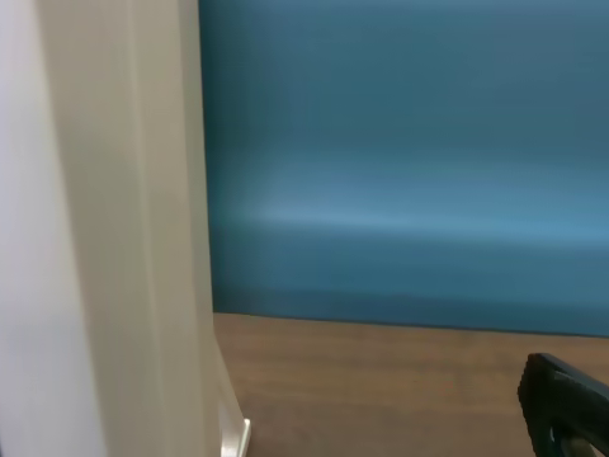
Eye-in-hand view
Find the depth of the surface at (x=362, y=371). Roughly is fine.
About 13 in
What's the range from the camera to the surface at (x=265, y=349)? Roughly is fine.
About 14 in
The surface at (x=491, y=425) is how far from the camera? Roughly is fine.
About 11 in
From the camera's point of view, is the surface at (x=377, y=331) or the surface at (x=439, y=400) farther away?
The surface at (x=377, y=331)
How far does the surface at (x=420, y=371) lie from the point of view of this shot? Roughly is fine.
About 13 in
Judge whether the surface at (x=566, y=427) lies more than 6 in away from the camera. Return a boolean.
False
